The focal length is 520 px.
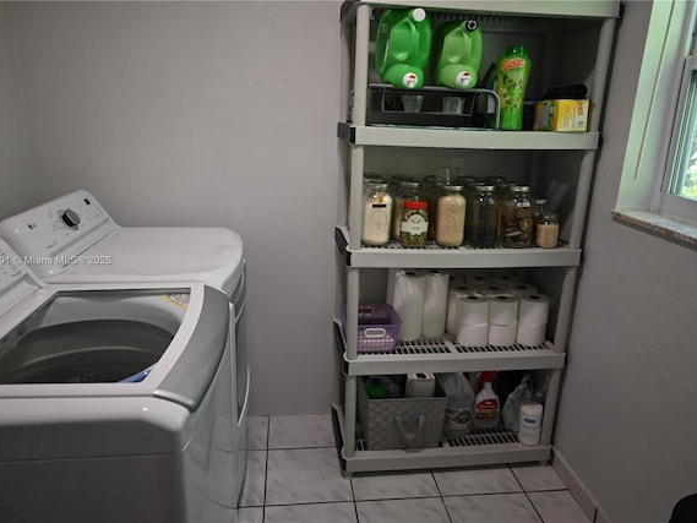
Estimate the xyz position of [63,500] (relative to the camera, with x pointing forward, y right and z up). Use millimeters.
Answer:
(926, -505, -423)

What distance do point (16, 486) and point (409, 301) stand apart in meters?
1.39

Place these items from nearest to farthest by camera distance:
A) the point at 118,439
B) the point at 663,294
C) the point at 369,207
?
the point at 118,439 → the point at 663,294 → the point at 369,207

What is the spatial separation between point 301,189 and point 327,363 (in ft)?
2.59

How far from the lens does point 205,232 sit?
1924mm

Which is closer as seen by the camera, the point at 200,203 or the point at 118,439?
the point at 118,439

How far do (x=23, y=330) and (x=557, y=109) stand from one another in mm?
1707

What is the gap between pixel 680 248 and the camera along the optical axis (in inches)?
58.0

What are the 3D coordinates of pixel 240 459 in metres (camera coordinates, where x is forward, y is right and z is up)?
(1.77, -0.36, -0.67)

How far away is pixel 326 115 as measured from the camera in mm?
2049

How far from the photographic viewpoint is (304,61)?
1987 millimetres

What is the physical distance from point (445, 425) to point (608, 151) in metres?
1.22

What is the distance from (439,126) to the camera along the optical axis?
1.80 m

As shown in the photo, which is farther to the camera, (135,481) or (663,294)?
(663,294)

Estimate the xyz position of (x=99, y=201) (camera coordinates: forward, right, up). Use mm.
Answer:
(2030, -965, 233)

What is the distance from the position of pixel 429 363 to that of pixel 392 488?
0.51 metres

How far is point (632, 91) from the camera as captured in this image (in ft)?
5.44

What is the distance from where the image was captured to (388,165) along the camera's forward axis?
2.15 meters

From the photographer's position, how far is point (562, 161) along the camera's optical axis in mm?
2052

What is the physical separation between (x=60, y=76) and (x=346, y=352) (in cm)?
145

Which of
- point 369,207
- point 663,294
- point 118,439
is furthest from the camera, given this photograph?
point 369,207

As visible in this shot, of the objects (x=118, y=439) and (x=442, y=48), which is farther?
(x=442, y=48)

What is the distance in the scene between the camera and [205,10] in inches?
74.9
